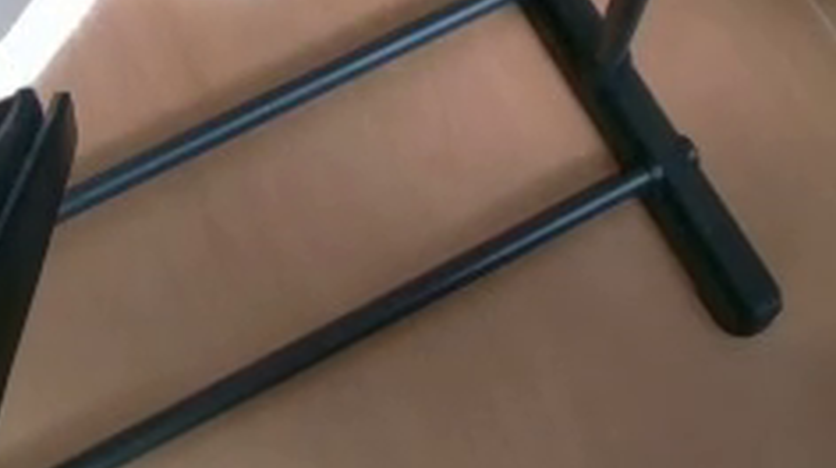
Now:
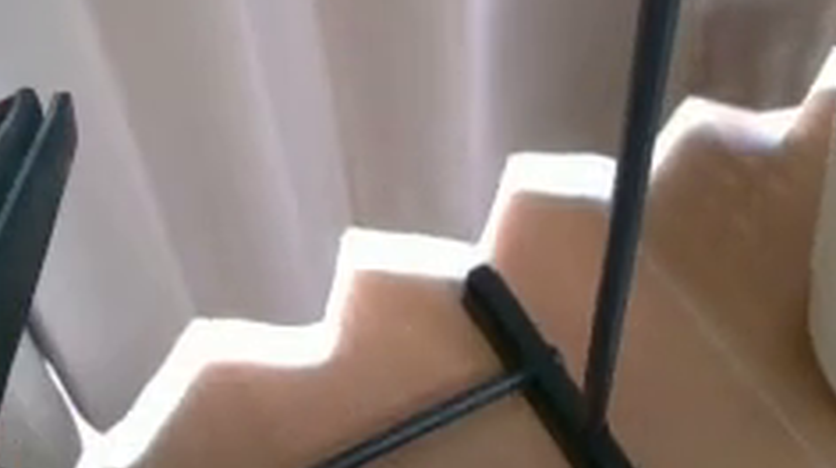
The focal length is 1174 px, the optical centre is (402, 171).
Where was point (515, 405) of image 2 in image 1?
[509, 22]
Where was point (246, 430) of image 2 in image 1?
[167, 51]
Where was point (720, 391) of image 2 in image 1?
[773, 12]
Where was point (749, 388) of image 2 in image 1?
[810, 8]
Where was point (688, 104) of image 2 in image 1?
out of view
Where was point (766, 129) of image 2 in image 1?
out of view
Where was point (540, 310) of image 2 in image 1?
out of view
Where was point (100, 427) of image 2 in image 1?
out of view
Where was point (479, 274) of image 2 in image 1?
out of view
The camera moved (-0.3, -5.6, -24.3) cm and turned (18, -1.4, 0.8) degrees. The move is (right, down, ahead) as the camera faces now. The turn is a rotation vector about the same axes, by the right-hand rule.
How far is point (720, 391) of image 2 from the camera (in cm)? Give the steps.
Same point in image 1: (773, 12)
Lens distortion: small
Corrected for the turn = (773, 12) rotated by (-18, 1.4, -0.8) degrees = (808, 379)
Disparity in x = 808 - 720 = 88 px
Pixels from centre = 808 - 402 = 406 px
Depth = (focal length * move right - pixels from centre * move ahead) / disparity = (1174 * (-0.3) - 406 * (-24.3)) / 88 = (-352.2 - (-9865.8)) / 88 = 9513.6 / 88 = 108.1 cm
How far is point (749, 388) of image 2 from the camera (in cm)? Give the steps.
Same point in image 1: (810, 8)
Lens distortion: small
Corrected for the turn = (810, 8) rotated by (-18, 1.4, -0.8) degrees = (845, 374)
Disparity in x = 845 - 749 = 96 px
Pixels from centre = 845 - 402 = 443 px
Depth = (focal length * move right - pixels from centre * move ahead) / disparity = (1174 * (-0.3) - 443 * (-24.3)) / 96 = (-352.2 - (-10764.9)) / 96 = 10412.7 / 96 = 108.5 cm
